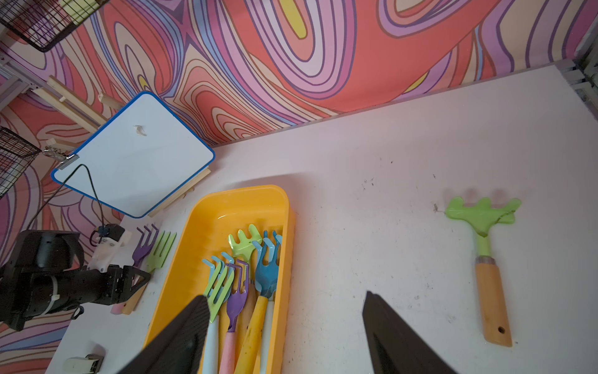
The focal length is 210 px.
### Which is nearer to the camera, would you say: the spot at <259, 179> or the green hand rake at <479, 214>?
The green hand rake at <479, 214>.

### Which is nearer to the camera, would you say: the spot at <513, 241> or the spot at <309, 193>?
The spot at <513, 241>.

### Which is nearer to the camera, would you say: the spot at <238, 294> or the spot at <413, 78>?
The spot at <238, 294>.

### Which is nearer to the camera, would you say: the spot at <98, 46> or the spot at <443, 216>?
The spot at <443, 216>.

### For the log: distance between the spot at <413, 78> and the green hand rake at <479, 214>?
Approximately 28.9 centimetres.

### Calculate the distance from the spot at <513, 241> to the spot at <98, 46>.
Approximately 88.9 centimetres.

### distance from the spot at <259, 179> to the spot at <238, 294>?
Approximately 25.2 centimetres.

